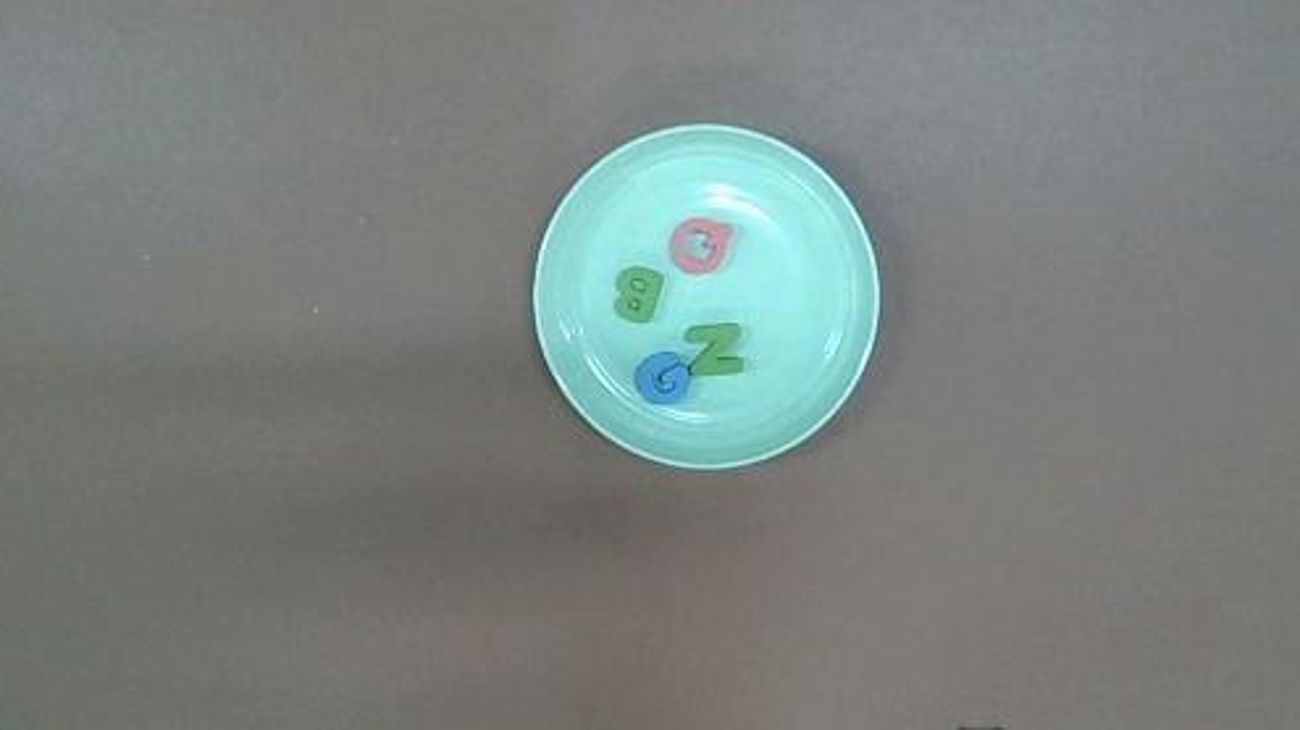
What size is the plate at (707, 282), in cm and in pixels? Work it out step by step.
Physical size: about 19.8 cm
Edges: (585, 175), (828, 419)
Apparent size = sqrt((828 - 585)^2 + (419 - 175)^2) = 344 px
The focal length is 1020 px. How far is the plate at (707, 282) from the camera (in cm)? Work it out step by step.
Depth = focal length * physical size / apparent size = 1020 * 19.8 / 344 = 58.7 cm
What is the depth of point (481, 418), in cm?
62.6
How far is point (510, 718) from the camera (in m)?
0.662
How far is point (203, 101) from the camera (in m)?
0.597
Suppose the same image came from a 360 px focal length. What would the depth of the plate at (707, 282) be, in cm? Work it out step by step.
Depth = focal length * physical size / apparent size = 360 * 19.8 / 344 = 20.7 cm
